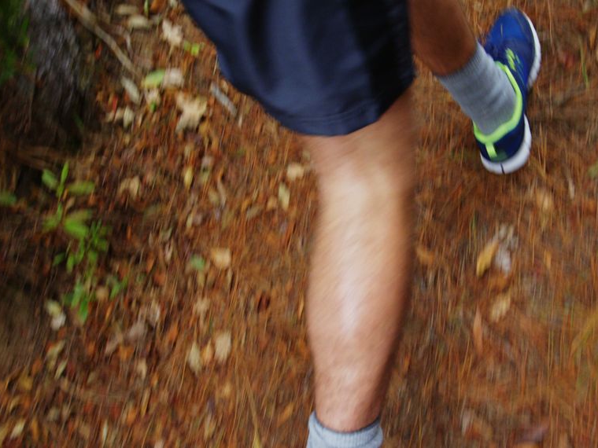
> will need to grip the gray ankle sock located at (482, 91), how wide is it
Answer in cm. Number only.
8.2
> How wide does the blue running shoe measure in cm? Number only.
10.0
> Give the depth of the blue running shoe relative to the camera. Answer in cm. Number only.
116.3
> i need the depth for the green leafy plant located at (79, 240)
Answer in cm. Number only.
120.0
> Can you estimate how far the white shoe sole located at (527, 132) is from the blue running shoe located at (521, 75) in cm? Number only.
9.5
